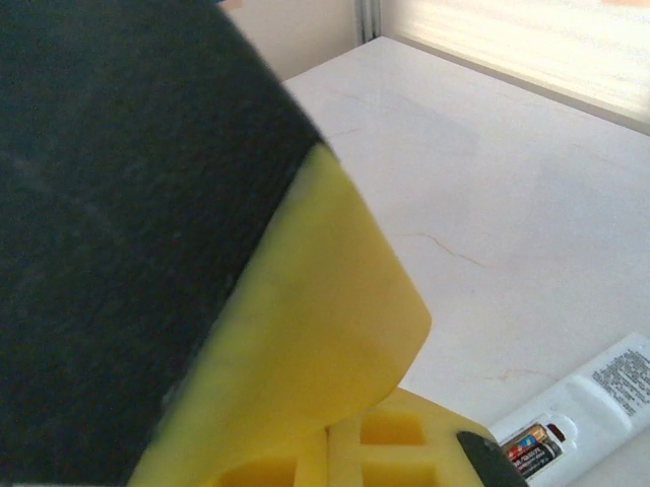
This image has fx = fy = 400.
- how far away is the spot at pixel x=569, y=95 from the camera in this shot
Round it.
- ~0.53 metres
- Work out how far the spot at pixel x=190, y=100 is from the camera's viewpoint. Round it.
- ~0.03 metres
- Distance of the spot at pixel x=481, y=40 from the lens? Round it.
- ~0.59 metres
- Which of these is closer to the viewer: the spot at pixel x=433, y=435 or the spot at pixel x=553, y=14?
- the spot at pixel x=433, y=435
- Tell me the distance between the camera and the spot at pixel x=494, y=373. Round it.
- ~0.31 metres
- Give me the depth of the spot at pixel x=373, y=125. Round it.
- ~0.55 metres
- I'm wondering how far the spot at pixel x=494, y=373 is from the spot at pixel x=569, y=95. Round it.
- ~0.42 metres
